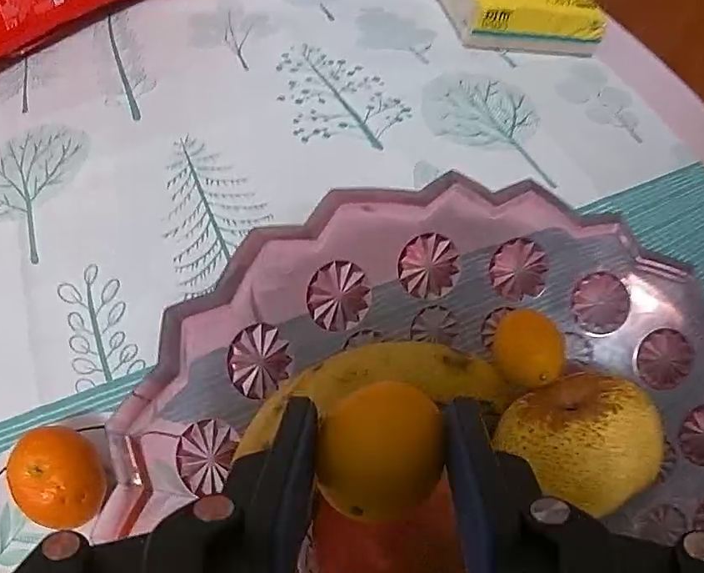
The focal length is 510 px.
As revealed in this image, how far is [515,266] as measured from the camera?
22.7 centimetres

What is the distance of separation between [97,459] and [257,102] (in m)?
0.253

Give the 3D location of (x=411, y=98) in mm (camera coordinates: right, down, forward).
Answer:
(43, -136, 352)

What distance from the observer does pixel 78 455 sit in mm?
181

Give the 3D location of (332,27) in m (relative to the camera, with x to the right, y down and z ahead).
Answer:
(-0.019, -0.220, 0.397)

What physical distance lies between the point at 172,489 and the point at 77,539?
0.095 meters

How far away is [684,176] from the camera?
343mm

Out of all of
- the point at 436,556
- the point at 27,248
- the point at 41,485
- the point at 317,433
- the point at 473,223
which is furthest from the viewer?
the point at 27,248

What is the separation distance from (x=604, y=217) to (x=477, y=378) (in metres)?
0.096

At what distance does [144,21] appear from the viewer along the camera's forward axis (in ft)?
1.286

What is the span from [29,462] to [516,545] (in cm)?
19.0

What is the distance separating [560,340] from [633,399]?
44 mm

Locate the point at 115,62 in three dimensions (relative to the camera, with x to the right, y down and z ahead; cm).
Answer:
(-19.5, -18.2, 35.8)

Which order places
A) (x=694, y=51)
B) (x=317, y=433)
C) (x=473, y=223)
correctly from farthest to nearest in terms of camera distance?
(x=694, y=51) > (x=473, y=223) > (x=317, y=433)

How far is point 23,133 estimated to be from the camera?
311mm

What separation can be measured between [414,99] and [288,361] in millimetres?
233

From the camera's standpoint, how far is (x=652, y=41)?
155.2 cm

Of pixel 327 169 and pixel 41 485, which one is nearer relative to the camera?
pixel 41 485

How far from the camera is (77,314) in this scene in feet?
0.803

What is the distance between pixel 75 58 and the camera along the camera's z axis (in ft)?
1.182

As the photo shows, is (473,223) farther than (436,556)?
Yes

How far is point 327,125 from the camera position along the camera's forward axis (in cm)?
33.0

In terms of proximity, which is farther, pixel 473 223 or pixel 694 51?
pixel 694 51
